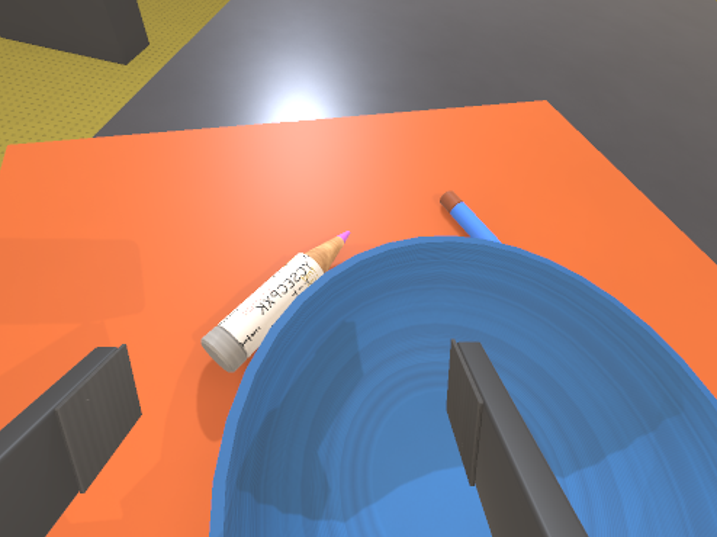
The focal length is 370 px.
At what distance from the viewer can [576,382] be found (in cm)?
15.4

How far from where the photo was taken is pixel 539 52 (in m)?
0.37

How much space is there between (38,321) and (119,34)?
5.767ft

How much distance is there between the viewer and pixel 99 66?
1.46 metres

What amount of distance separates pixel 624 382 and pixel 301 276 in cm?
13.3

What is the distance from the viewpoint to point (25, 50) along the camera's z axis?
144.8 centimetres

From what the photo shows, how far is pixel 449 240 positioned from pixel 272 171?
0.409ft

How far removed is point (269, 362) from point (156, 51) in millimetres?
1956

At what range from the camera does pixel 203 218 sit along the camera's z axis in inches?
7.69

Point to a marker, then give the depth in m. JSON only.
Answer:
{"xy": [267, 305], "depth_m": 0.154}

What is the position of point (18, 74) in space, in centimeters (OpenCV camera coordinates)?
(-128.6, -73.5, 136.0)

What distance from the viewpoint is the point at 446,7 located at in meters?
0.40

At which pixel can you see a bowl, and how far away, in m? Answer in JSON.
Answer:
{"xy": [388, 463], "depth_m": 0.143}

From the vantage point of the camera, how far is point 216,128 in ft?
0.77

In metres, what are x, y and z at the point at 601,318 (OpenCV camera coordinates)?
(0.093, 0.019, 0.145)

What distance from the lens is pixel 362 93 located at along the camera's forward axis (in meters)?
0.28
